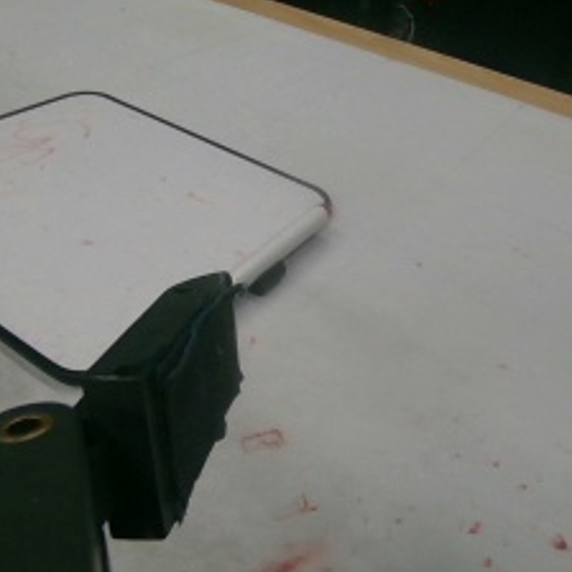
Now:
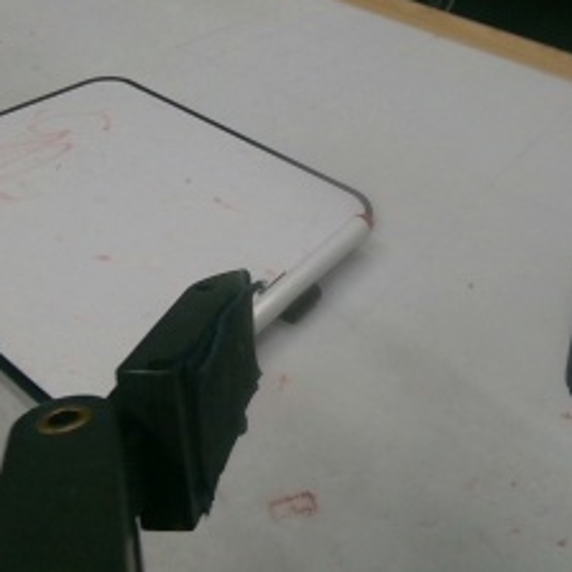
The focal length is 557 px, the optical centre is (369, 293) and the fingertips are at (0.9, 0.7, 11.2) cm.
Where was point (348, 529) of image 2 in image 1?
[313, 457]
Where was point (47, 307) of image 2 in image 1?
[37, 284]
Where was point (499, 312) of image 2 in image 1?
[447, 287]
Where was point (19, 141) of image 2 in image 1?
[3, 146]
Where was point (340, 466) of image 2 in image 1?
[306, 409]
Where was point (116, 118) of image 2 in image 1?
[94, 127]
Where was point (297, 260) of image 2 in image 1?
[263, 243]
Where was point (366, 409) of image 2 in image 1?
[327, 364]
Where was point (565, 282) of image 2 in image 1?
[509, 264]
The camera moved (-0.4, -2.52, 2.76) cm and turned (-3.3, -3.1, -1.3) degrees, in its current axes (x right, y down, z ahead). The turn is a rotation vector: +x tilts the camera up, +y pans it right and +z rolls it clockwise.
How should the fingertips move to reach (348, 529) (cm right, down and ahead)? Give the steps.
In image 1: (313, 457)
Lens distortion: small
With the camera's turn undone = (313, 457) rotated by (3.3, 3.1, 1.3) degrees = (341, 421)
Disparity in y = 421 - 529 = -108 px
Pixels from centre = 421 - 293 = 128 px
Depth = (focal length · move down - pixels from centre · move ahead) / disparity = (557 · (-2.52) - 128 · 2.76) / (-108) = (-1403.64 - 353.28) / (-108) = -1756.92 / (-108) = 16.3 cm
Right of the camera = (x - centre x) · depth / focal length = (348 - 369) · 16.3 / 557 = -0.6 cm
Down from the camera = (y - centre y) · depth / focal length = (529 - 293) · 16.3 / 557 = 6.9 cm
From the fingertips = (right, down, depth) - fingertips = (-0.6, 6.9, 16.3) - (0.9, 0.7, 11.2) = (-1.5, 6.2, 5.1) cm
If I closed now, would that point be between the fingertips? no
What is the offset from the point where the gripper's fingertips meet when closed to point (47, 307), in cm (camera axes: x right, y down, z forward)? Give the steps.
In image 1: (37, 284)
Lens distortion: small
With the camera's turn undone = (37, 284) rotated by (3.3, 3.1, 1.3) degrees = (76, 246)
Disparity in y = 246 - 307 = -61 px
Pixels from centre = 246 - 293 = -47 px
Depth = (focal length · move down - pixels from centre · move ahead) / disparity = (557 · (-2.52) - (-47) · 2.76) / (-61) = (-1403.64 - (-129.72)) / (-61) = -1273.92 / (-61) = 20.9 cm
Right of the camera = (x - centre x) · depth / focal length = (47 - 369) · 20.9 / 557 = -12.1 cm
Down from the camera = (y - centre y) · depth / focal length = (307 - 293) · 20.9 / 557 = 0.5 cm
From the fingertips = (right, down, depth) - fingertips = (-12.1, 0.5, 20.9) - (0.9, 0.7, 11.2) = (-13.0, -0.2, 9.7) cm
If I closed now, would that point be between the fingertips? no
